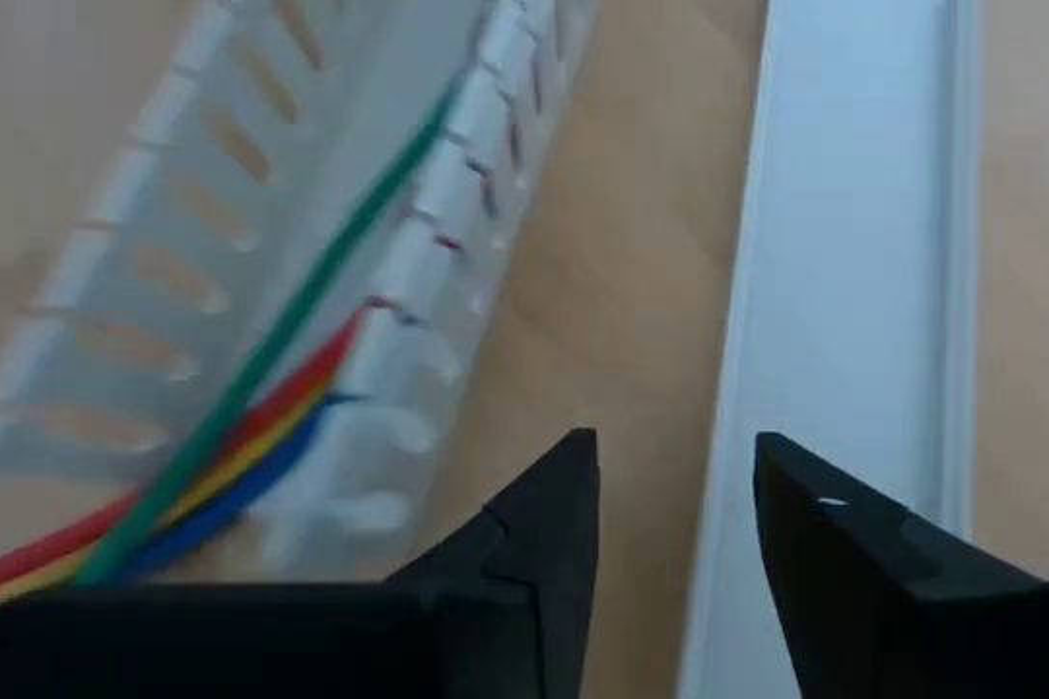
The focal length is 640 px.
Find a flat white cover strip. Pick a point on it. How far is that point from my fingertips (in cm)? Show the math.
Where the fingertips would meet: pixel (668, 460), depth: about 10.9 cm
Flat white cover strip: pixel (838, 292), depth: about 14.6 cm
Forward = object depth - fingertip depth = 14.6 - 10.9 = 3.7 cm
Right of the fingertips: about 4.3 cm
Down from the fingertips: about -3.2 cm
Distance = sqrt(forward^2 + right^2 + down^2) = sqrt(3.7^2 + 4.3^2 + (-3.2)^2) = 6.5 cm
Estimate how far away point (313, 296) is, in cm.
14.1
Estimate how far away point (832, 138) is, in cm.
15.8
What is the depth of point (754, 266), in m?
0.15
